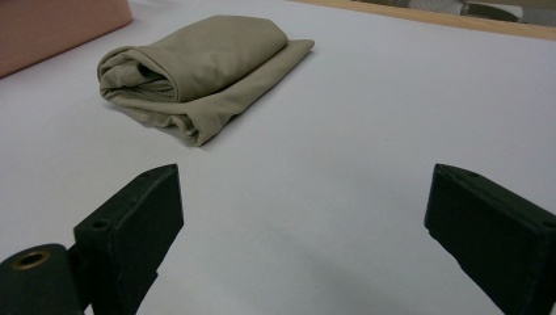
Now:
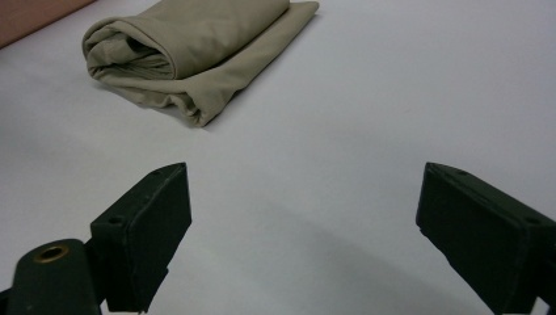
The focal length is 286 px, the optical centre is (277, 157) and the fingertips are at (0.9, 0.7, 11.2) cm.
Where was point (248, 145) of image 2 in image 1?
[240, 164]
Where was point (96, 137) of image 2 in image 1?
[101, 151]
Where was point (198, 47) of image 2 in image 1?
[201, 75]
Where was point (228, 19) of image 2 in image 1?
[230, 51]
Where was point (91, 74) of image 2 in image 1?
[102, 94]
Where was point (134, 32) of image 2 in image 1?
[144, 59]
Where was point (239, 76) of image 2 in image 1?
[236, 102]
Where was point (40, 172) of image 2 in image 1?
[45, 180]
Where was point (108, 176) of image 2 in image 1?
[107, 187]
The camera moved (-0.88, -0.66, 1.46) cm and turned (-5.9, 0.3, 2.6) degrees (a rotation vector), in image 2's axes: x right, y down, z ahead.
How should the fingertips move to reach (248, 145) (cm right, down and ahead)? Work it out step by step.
In image 1: (240, 164)
Lens distortion: small
Corrected for the turn = (240, 164) rotated by (5.9, -0.3, -2.6) degrees = (238, 136)
Shift in x = 238 − 248 = -10 px
Pixels from centre = 238 − 277 = -39 px
Depth = (focal length × move right − pixels from centre × move ahead) ÷ shift = (286 × (-0.88) − (-39) × 1.46) ÷ (-10) = (-251.68 − (-56.94)) ÷ (-10) = -194.74 ÷ (-10) = 19.5 cm
Right of the camera = (x − centre x) × depth ÷ focal length = (248 − 277) × 19.5 ÷ 286 = -2.0 cm
Down from the camera = (y − centre y) × depth ÷ focal length = (145 − 157) × 19.5 ÷ 286 = -0.8 cm
Offset = (right, down, depth) − fingertips = (-2.0, -0.8, 19.5) − (0.9, 0.7, 11.2) = (-2.9, -1.5, 8.3) cm
Between the fingers? no
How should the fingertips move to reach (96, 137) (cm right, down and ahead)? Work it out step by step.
In image 1: (101, 151)
Lens distortion: small
Corrected for the turn = (101, 151) rotated by (5.9, -0.3, -2.6) degrees = (97, 129)
Shift in y = 129 − 137 = -8 px, too small to triangulate
Depth ≈ 21.1 cm
Right of the camera = (x − centre x) × depth ÷ focal length = (96 − 277) × 21.1 ÷ 286 = -13.4 cm
Down from the camera = (y − centre y) × depth ÷ focal length = (137 − 157) × 21.1 ÷ 286 = -1.5 cm
Offset = (right, down, depth) − fingertips = (-13.4, -1.5, 21.1) − (0.9, 0.7, 11.2) = (-14.3, -2.2, 9.9) cm
Between the fingers? no
